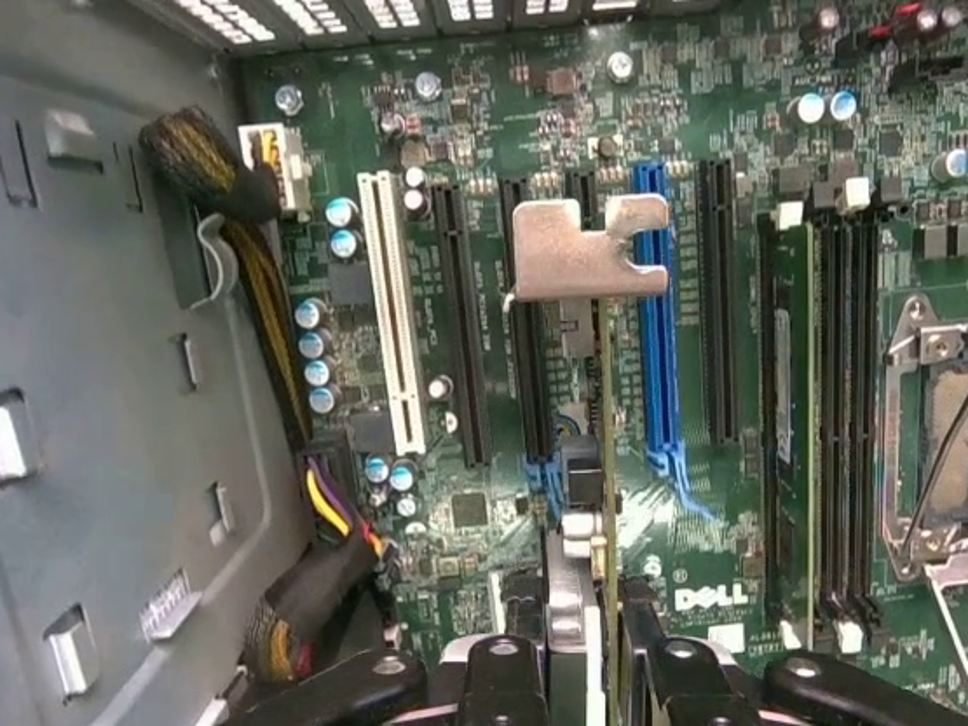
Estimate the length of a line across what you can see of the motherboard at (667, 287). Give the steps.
True size ≈ 19.9 cm
Edge pixels: (667, 20), (667, 618)
Size in the image = 618 - 20 = 598 px
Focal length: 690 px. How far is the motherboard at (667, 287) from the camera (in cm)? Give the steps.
Depth = focal length · true size / size in the image = 690 · 19.9 / 598 = 23.0 cm
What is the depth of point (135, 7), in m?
0.154
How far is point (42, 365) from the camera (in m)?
0.115
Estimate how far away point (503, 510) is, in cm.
23.7
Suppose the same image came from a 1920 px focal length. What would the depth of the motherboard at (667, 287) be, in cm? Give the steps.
Depth = focal length · true size / size in the image = 1920 · 19.9 / 598 = 63.9 cm
